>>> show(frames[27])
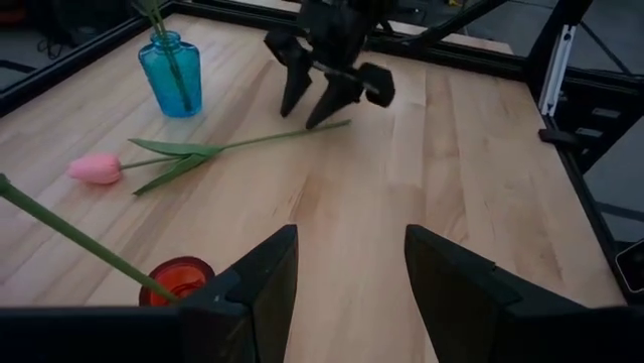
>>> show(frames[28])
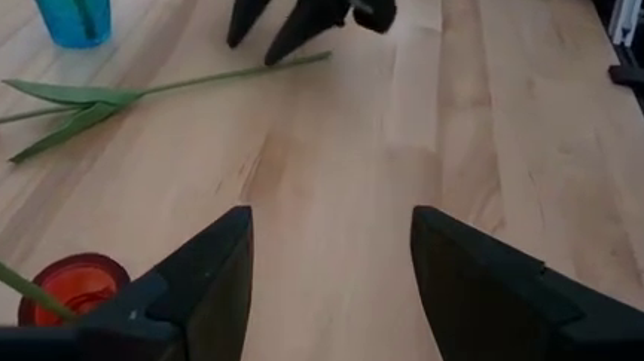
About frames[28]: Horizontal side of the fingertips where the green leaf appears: left
